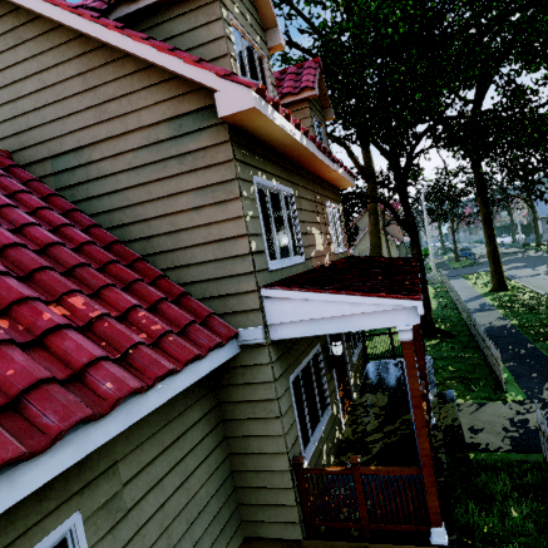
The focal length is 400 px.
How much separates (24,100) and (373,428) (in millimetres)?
8591

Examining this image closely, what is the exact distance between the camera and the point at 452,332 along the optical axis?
16.2 m

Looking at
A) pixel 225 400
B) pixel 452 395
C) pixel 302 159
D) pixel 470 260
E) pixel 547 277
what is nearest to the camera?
pixel 225 400

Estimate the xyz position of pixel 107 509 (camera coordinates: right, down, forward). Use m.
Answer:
(-1.49, 2.12, 3.67)

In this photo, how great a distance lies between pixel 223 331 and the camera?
519 cm

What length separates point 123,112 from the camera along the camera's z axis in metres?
5.77

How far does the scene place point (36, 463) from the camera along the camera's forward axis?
2.63 metres

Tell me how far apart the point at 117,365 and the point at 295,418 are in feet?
10.1

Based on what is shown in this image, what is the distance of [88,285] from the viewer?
14.8ft

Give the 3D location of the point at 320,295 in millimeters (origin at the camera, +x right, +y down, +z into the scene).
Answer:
(606, 275, 5119)

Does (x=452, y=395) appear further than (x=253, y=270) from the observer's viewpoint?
Yes

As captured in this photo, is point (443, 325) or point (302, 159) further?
point (443, 325)

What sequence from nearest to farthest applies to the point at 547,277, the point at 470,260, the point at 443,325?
the point at 443,325 → the point at 547,277 → the point at 470,260

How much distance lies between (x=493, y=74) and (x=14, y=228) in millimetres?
9775

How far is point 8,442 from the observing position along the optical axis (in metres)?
2.48

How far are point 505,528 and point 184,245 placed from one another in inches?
233

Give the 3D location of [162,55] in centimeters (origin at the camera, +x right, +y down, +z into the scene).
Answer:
(-141, -278, 519)

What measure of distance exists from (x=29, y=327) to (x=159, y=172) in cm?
294

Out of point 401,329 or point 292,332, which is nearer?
point 401,329

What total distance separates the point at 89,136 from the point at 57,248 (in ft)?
7.05

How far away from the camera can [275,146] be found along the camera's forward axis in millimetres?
6704

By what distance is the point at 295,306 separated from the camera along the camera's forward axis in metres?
5.26

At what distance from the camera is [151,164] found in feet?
18.8
